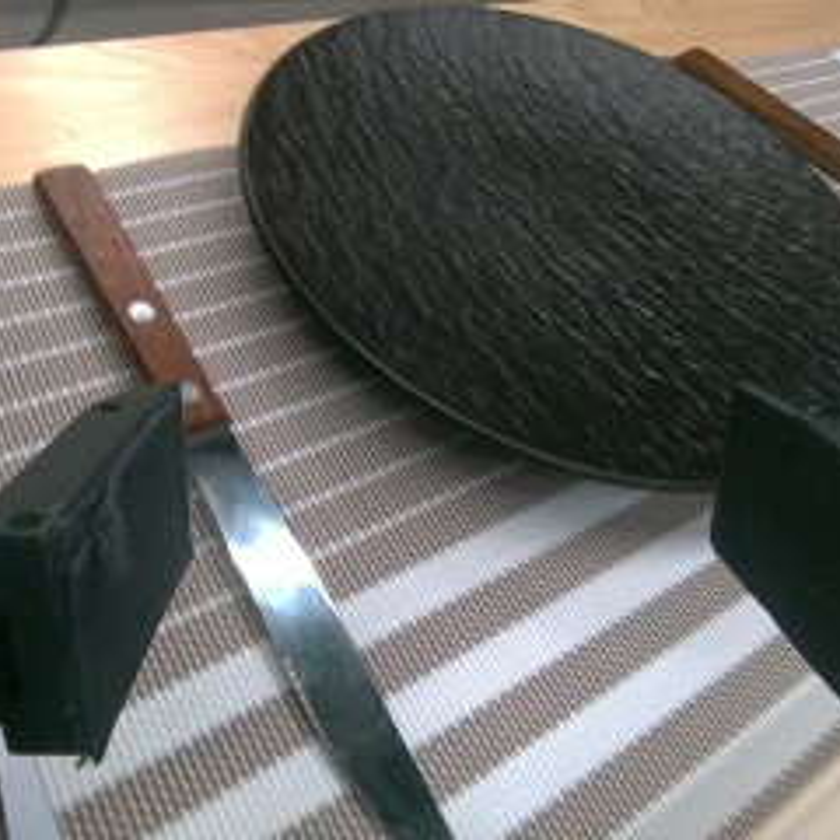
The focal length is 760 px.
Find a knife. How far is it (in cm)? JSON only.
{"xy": [334, 687], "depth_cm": 15.7}
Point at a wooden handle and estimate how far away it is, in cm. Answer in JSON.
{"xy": [82, 218], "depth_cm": 20.3}
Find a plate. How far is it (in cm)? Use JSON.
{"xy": [547, 229], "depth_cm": 24.6}
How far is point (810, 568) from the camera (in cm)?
8.6
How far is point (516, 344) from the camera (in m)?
0.210
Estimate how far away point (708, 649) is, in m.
0.183
